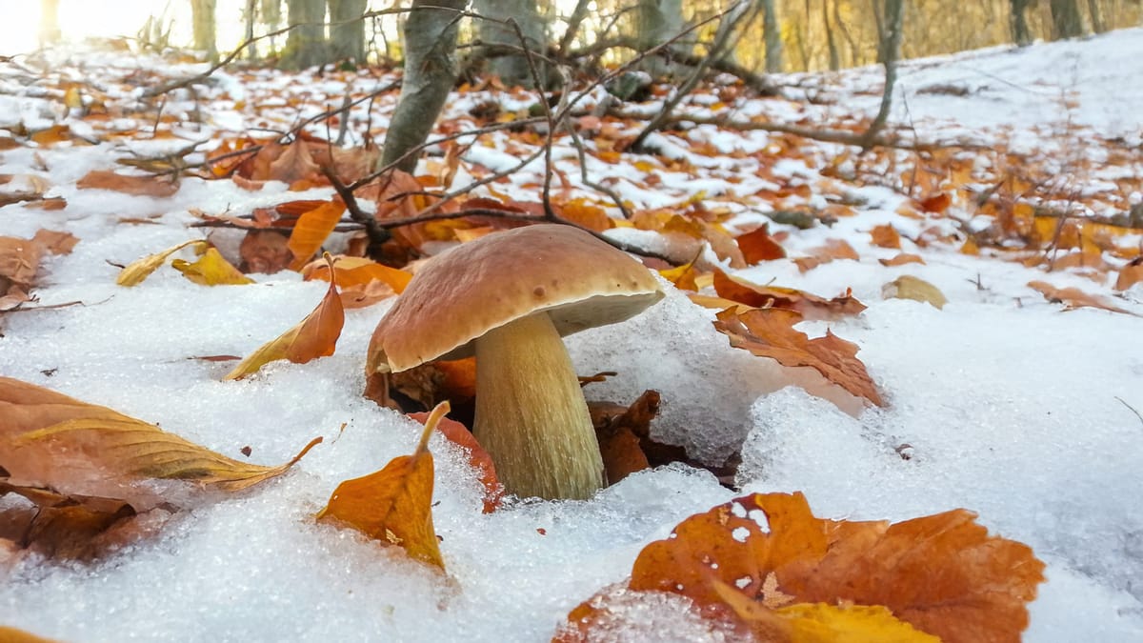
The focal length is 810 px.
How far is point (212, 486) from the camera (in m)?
0.224
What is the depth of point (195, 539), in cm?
20.5
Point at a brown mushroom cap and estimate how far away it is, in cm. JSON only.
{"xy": [509, 293], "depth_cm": 25.4}
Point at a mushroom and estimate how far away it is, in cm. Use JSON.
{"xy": [519, 343], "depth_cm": 29.8}
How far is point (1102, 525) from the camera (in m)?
0.237
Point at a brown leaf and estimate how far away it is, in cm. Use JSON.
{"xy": [798, 348], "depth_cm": 33.3}
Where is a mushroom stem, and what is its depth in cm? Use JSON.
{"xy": [535, 413], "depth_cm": 29.9}
